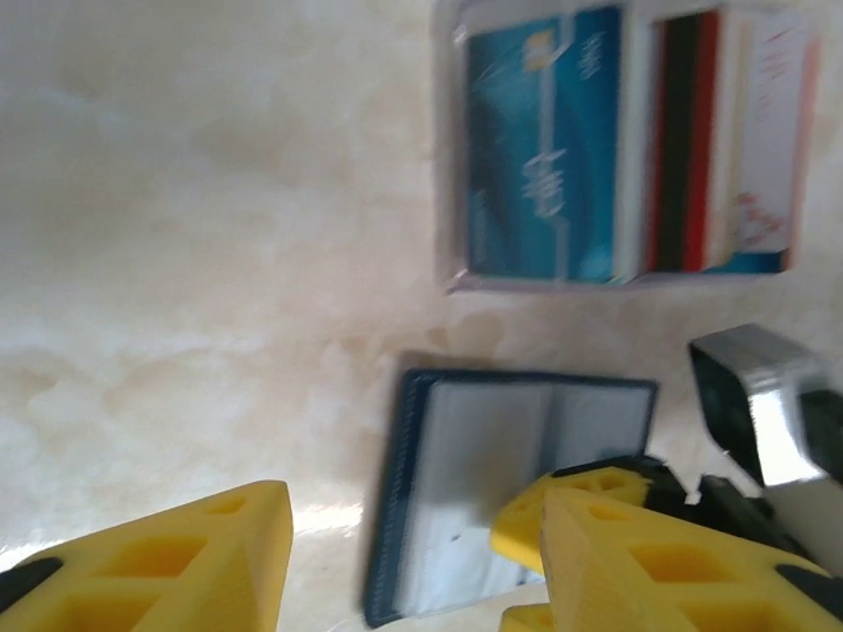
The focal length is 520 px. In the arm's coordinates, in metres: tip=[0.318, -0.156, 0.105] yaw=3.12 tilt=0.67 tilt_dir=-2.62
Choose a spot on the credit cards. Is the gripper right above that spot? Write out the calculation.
Credit cards: at (540, 146)
Spot straight below the gripper: (257, 392)
Gap right in the image ≈ 0.087 m
Gap up in the image ≈ 0.082 m
Image right, in the arm's axes = (cos(yaw), sin(yaw)) = (cos(3.12), sin(3.12)) = (-1.000, 0.022)
Image up, in the arm's axes = (-sin(yaw), cos(yaw)) = (-0.022, -1.000)
Move = gap right · image right + gap up · image up = 0.087 · (-1.000, 0.022) + 0.082 · (-0.022, -1.000) = (-0.089, -0.080) m
New position = tip + move = (0.318, -0.156) + (-0.089, -0.080) = (0.229, -0.236) m
Distance to move = √((-0.089)² + (-0.080)²) = 0.120 m
Lined up (within 0.02 m)? 0.120 ≥ 0.02, so no
